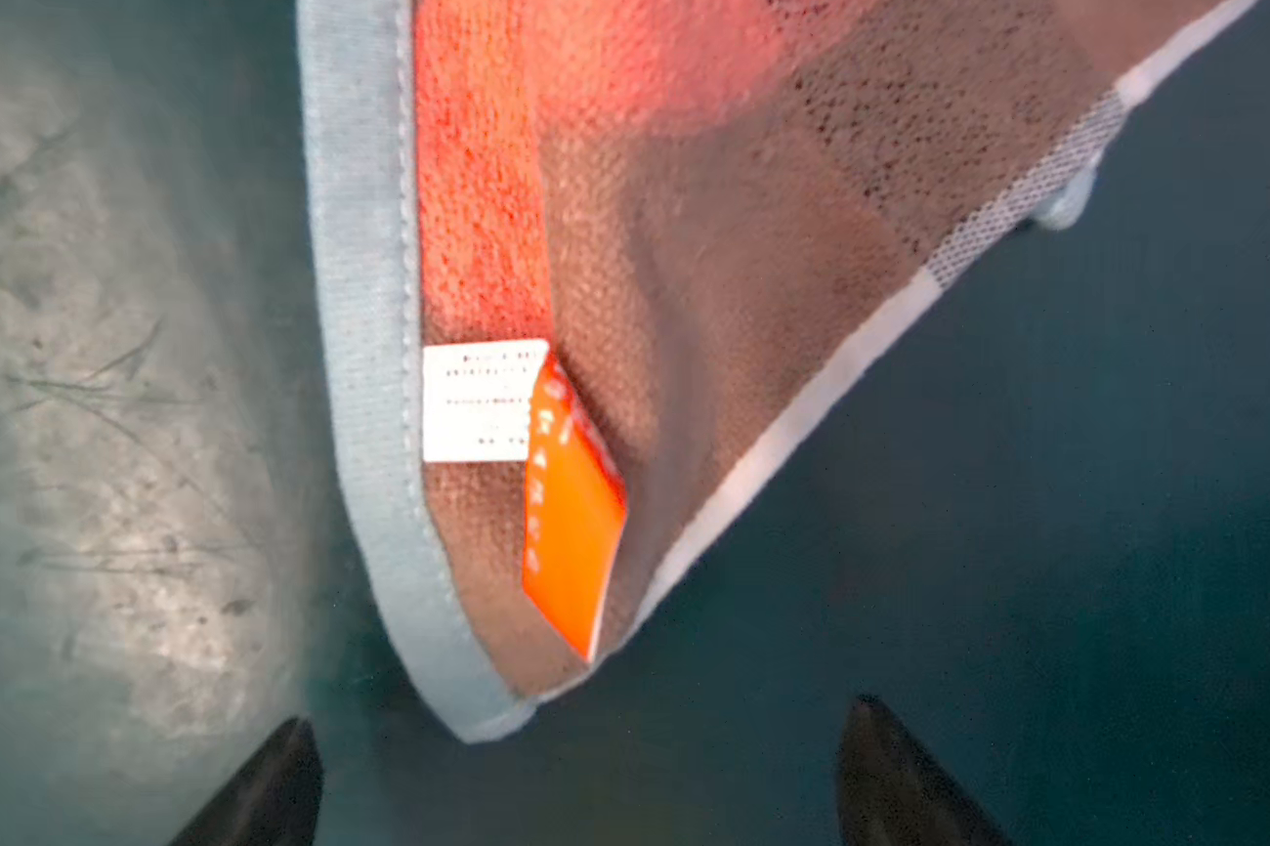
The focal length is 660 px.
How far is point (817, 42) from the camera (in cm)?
10.8
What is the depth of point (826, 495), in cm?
12.3
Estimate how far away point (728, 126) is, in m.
0.106
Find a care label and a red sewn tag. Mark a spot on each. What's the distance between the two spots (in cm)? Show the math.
Care label: pixel (479, 378), depth ≈ 10.0 cm
Red sewn tag: pixel (576, 491), depth ≈ 9.4 cm
Gap across the image ≈ 2.1 cm
Depth gap = 10.0 - 9.4 = 0.6 cm
Distance = sqrt(gap across the image^2 + depth gap^2) = sqrt(2.1^2 + 0.6^2) = 2.2 cm
